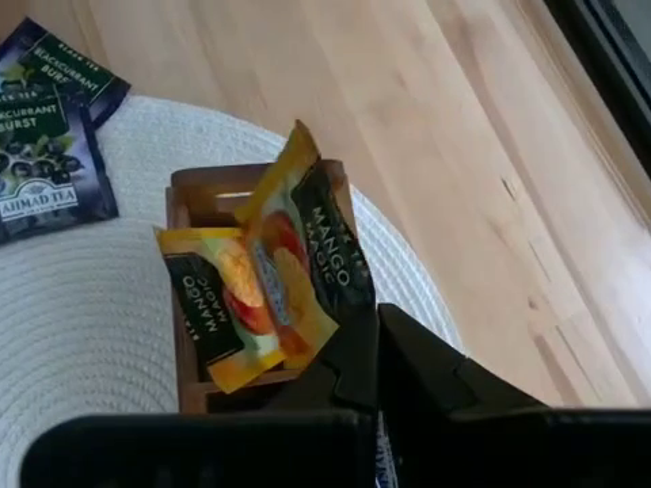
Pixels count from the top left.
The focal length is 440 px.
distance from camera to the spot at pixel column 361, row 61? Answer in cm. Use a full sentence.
The camera sees the spot at pixel column 361, row 61 at a depth of 28.4cm.
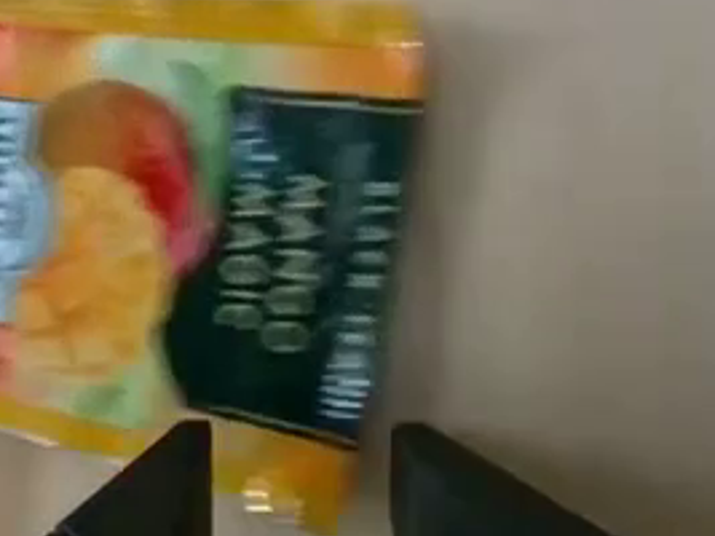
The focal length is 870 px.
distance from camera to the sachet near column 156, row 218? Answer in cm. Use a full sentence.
The camera sees the sachet near column 156, row 218 at a depth of 12.1cm.
